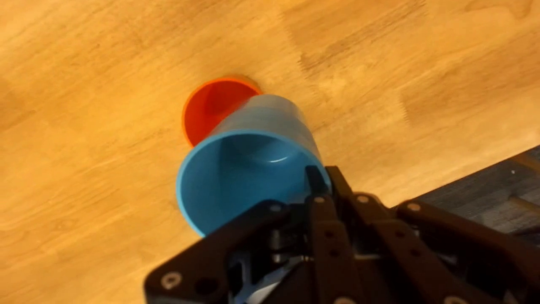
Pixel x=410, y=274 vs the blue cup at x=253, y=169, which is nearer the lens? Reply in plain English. In the depth comparison of pixel x=410, y=274 and the blue cup at x=253, y=169, the closer one is pixel x=410, y=274.
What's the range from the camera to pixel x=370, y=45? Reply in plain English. The camera depth at pixel x=370, y=45 is 31.7 cm.
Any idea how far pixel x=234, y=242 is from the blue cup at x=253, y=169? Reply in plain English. The 3D distance between pixel x=234, y=242 and the blue cup at x=253, y=169 comes to 13.1 cm.
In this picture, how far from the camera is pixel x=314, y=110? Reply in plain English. Measured from the camera, pixel x=314, y=110 is 34.2 cm away.
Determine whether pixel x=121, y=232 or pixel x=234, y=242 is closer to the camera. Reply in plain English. Between pixel x=121, y=232 and pixel x=234, y=242, the one more in the foreground is pixel x=234, y=242.
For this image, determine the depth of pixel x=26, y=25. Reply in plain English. From where the picture was taken, pixel x=26, y=25 is about 29.9 cm away.
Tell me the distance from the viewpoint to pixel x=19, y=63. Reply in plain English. The camera sees pixel x=19, y=63 at a depth of 31.3 cm.
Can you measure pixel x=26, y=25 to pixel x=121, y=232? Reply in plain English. A straight line from pixel x=26, y=25 to pixel x=121, y=232 would be 25.0 cm long.
